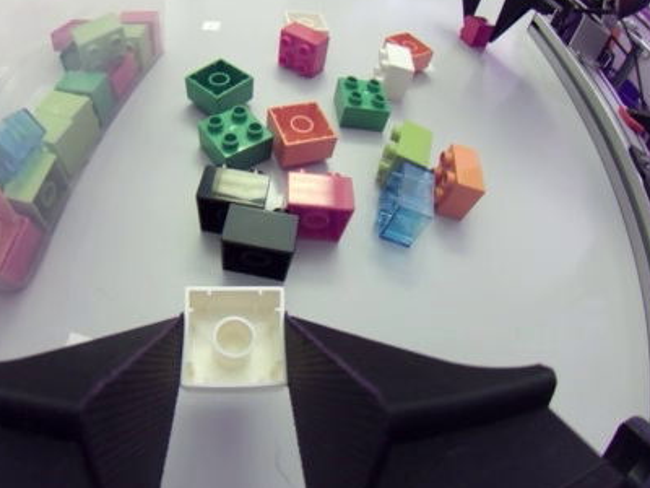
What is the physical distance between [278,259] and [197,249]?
0.047m

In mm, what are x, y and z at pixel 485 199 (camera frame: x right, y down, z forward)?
(112, -29, 236)

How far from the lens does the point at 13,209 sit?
0.119m

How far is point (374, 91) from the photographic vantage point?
0.767 feet

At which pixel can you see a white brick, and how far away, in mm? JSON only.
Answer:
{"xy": [234, 335], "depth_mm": 112}

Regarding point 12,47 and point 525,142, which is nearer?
point 12,47

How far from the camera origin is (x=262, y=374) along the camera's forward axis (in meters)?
0.110

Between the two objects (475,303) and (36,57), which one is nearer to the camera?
(36,57)

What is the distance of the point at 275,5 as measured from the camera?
30.9 cm

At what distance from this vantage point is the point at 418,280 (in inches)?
7.70

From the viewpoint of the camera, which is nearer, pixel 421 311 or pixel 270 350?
pixel 270 350

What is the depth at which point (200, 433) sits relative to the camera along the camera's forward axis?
0.137m

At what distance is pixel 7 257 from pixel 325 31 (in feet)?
0.872

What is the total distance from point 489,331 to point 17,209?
25.0 centimetres

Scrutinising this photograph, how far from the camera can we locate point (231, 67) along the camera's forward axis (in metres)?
0.215

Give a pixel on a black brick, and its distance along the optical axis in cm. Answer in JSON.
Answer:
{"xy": [260, 239], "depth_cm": 15.1}

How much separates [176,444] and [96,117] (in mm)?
185

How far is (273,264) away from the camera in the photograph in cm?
16.4

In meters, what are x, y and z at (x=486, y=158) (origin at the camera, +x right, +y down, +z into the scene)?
(0.126, -0.061, 0.257)
